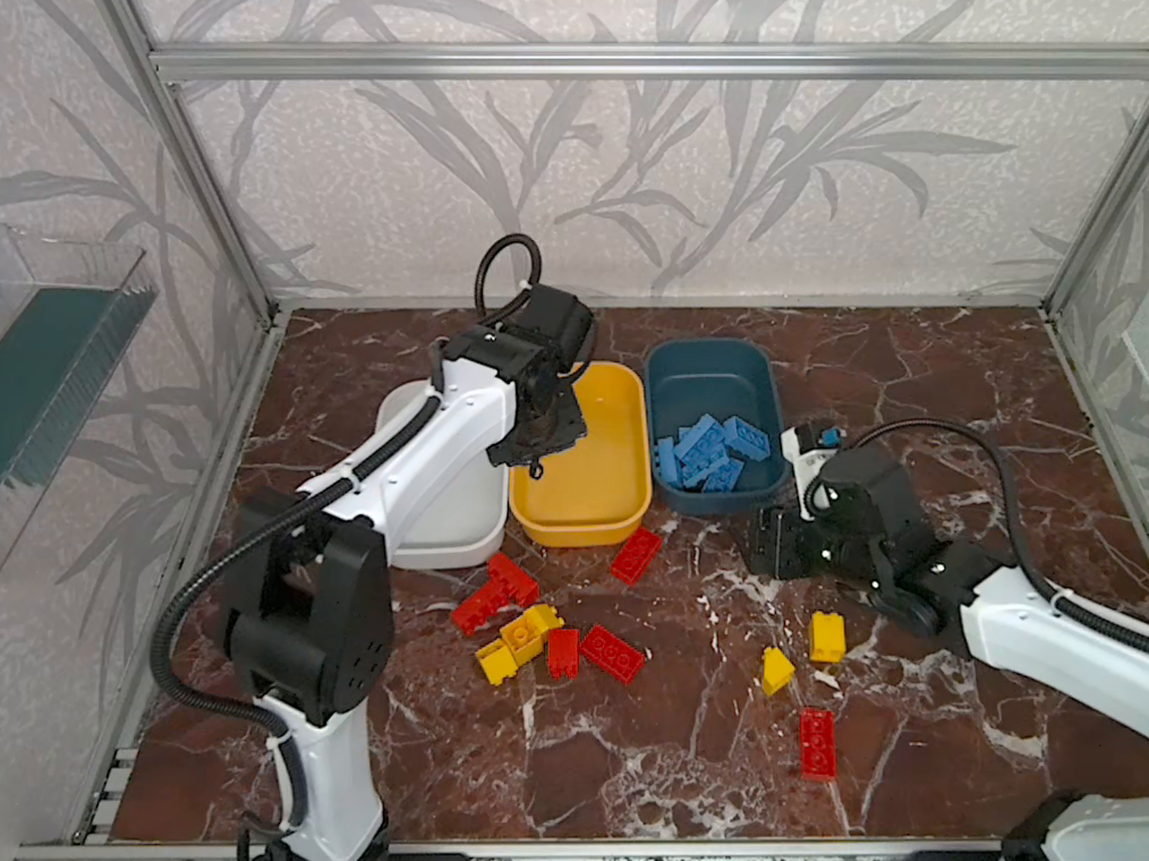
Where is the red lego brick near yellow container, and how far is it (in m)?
(644, 545), 0.961 m
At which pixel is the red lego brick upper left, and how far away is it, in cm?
(508, 585), 91.9 cm
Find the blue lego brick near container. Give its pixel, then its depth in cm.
(737, 433), 101.6 cm
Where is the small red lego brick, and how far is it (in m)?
(564, 650), 0.876 m
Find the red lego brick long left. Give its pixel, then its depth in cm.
(475, 612), 90.3 cm
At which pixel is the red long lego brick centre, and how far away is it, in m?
(602, 646), 0.889 m
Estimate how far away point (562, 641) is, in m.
0.878
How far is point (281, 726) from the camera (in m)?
0.544
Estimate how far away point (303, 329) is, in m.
1.212
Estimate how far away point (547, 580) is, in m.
0.958
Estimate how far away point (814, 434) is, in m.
0.774
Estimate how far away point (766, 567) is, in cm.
76.6
